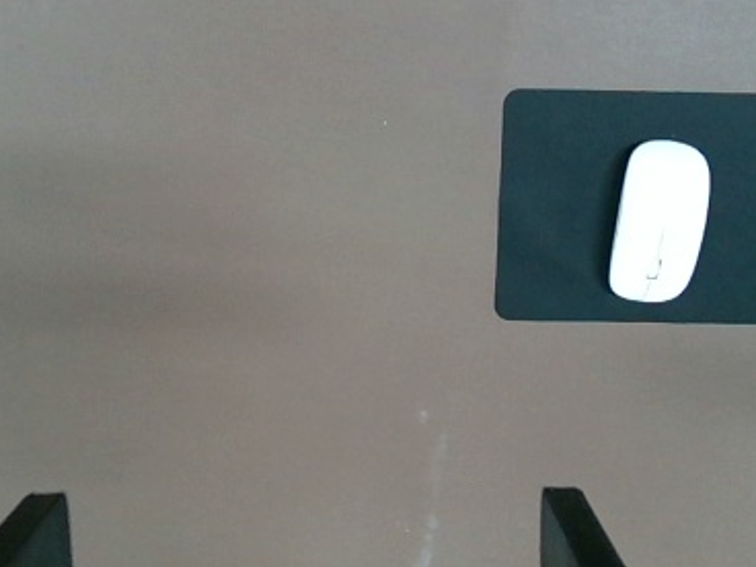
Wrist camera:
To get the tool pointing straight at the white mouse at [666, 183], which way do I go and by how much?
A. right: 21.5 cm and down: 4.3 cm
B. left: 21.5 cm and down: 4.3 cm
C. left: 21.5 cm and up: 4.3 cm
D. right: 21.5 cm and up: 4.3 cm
D.
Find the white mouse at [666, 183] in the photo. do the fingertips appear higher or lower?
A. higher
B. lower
B.
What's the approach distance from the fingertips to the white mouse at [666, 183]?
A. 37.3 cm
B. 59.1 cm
A.
